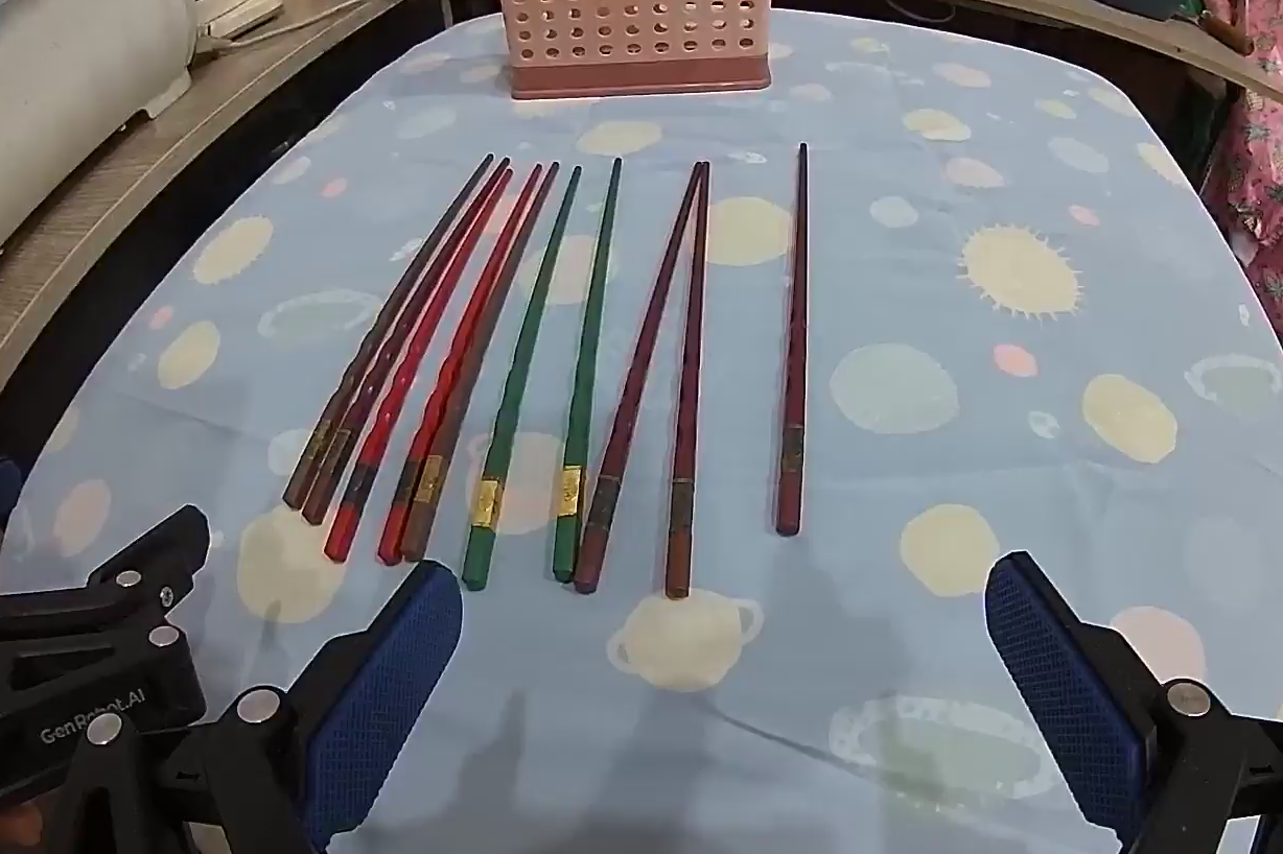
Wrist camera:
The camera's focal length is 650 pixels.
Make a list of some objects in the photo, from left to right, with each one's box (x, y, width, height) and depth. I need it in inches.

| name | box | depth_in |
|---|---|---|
| brown chopstick | [283, 155, 210, 354] | 8.2 |
| red chopstick | [302, 217, 166, 308] | 8.3 |
| red chopstick | [324, 166, 187, 397] | 8.5 |
| red chopstick | [378, 165, 165, 400] | 7.7 |
| brown chopstick | [400, 163, 159, 399] | 8.0 |
| green chopstick | [462, 166, 120, 424] | 7.8 |
| green chopstick | [553, 159, 70, 425] | 8.0 |
| red chopstick | [573, 163, 129, 431] | 8.0 |
| red chopstick | [664, 162, 45, 437] | 8.4 |
| red chopstick | [775, 143, 34, 394] | 8.6 |

